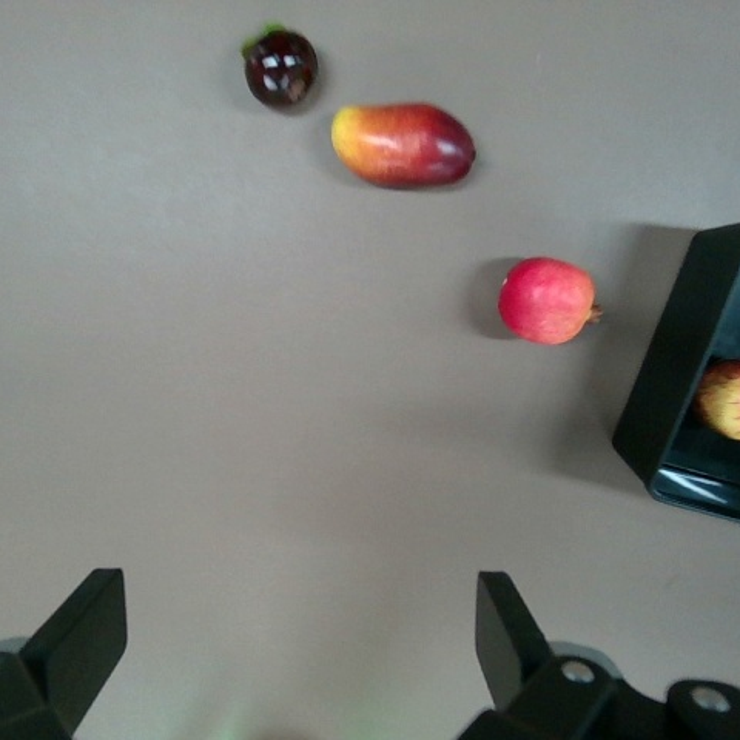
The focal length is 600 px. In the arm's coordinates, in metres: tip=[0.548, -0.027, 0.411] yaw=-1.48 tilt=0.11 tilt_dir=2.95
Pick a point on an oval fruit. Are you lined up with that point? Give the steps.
Oval fruit: pixel (403, 145)
Going straight down, the gripper lands at: (340, 355)
Gap right in the picture ≈ 0.056 m
Gap up in the picture ≈ 0.182 m
Picture right, in the arm's axes = (cos(yaw), sin(yaw)) = (cos(-1.48), sin(-1.48)) = (0.091, -0.996)
Picture up, in the arm's axes = (-sin(yaw), cos(yaw)) = (0.996, 0.091)
Move = gap right · picture right + gap up · picture up = 0.056 · (0.091, -0.996) + 0.182 · (0.996, 0.091) = (0.186, -0.039) m
Goal = tip + move = (0.548, -0.027) + (0.186, -0.039) = (0.734, -0.066) m
Distance to move = √(0.186² + (-0.039)²) = 0.190 m
Lined up (within 0.02 m)? 0.190 ≥ 0.02, so no
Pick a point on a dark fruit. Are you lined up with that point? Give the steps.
Dark fruit: pixel (279, 57)
Going straight down, the gripper lands at: (340, 355)
Gap right in the picture ≈ -0.042 m
Gap up in the picture ≈ 0.252 m
Picture right, in the arm's axes = (cos(yaw), sin(yaw)) = (cos(-1.48), sin(-1.48)) = (0.091, -0.996)
Picture up, in the arm's axes = (-sin(yaw), cos(yaw)) = (0.996, 0.091)
Move = gap right · picture right + gap up · picture up = -0.042 · (0.091, -0.996) + 0.252 · (0.996, 0.091) = (0.247, 0.065) m
Goal = tip + move = (0.548, -0.027) + (0.247, 0.065) = (0.795, 0.038) m
Distance to move = √(0.247² + 0.065²) = 0.255 m
Lined up (within 0.02 m)? 0.255 ≥ 0.02, so no
